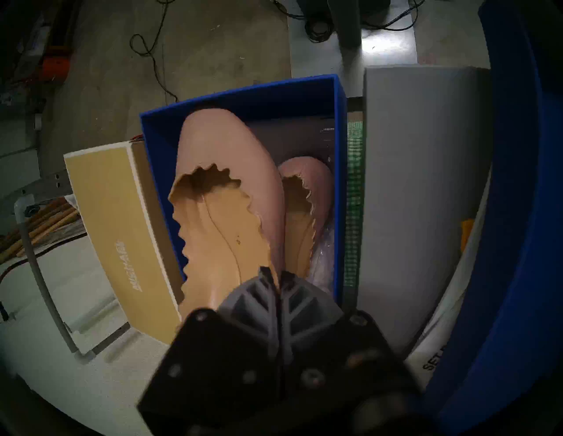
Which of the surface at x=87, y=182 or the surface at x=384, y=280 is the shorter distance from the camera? the surface at x=384, y=280
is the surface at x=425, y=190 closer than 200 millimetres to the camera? Yes.
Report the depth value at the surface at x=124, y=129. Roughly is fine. Around 1520 millimetres.
